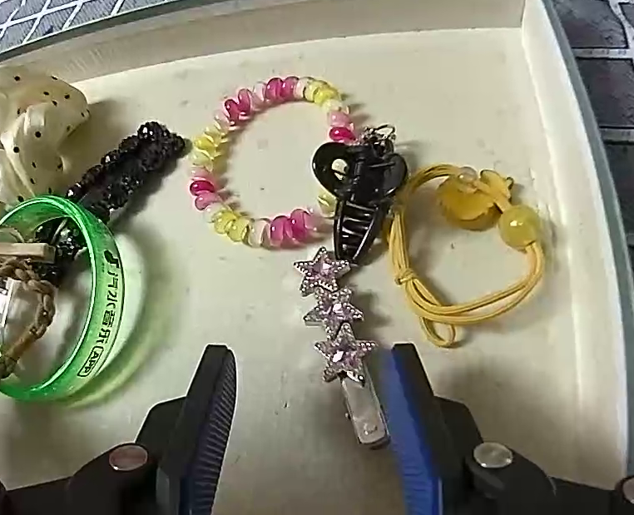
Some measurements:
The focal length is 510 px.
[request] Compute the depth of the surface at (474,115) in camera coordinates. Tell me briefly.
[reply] The surface at (474,115) sits 6.9 in from the camera.
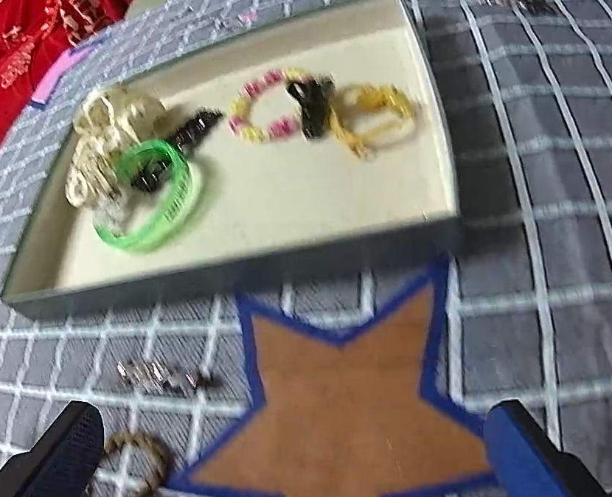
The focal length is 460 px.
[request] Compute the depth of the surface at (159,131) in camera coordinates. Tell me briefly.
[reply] The surface at (159,131) sits 13.4 in from the camera.
